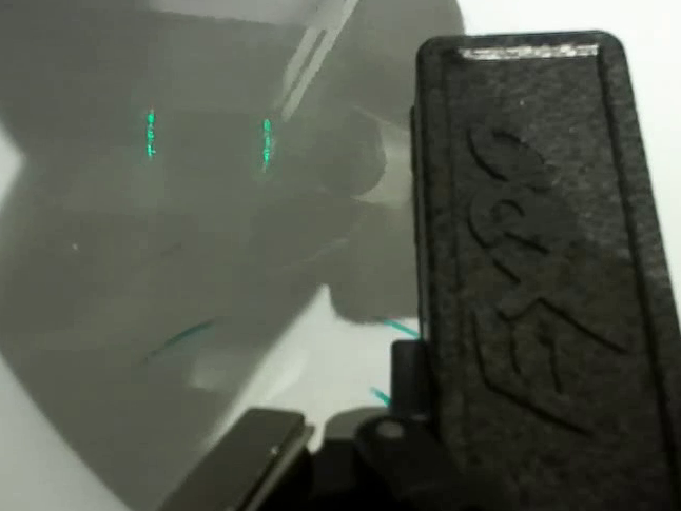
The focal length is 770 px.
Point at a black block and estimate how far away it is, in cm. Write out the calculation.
Location: (528, 203)
Edges: (419, 320), (668, 277)
Size in the image = √((668 - 419)² + (320 - 277)²) = 253 px
Real size ≈ 4.9 cm
Distance from the camera = focal length × real size / size in the image = 770 × 4.9 / 253 = 14.9 cm
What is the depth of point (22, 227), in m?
0.26
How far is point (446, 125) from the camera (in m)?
0.17
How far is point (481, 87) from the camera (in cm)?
17.0
